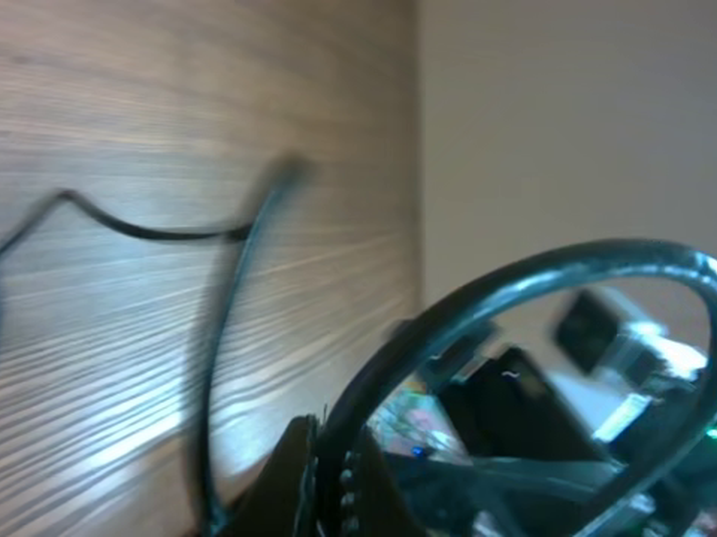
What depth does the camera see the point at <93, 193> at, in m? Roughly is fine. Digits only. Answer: 0.34
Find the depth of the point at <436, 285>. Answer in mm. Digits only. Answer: 946
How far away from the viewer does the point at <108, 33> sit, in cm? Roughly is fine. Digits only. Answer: 34
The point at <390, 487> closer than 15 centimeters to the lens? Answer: yes
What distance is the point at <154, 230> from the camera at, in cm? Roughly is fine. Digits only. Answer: 39
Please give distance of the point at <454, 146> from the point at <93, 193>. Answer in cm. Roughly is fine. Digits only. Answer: 68
